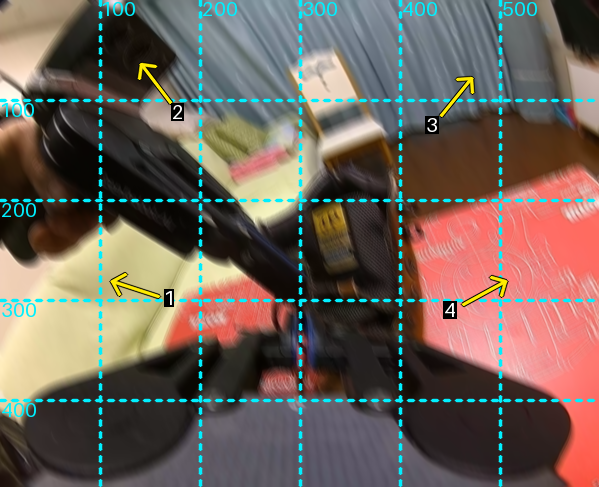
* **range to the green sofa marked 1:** 0.872 m
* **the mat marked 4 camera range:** 0.245 m
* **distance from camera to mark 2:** 0.120 m
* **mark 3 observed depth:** 1.700 m
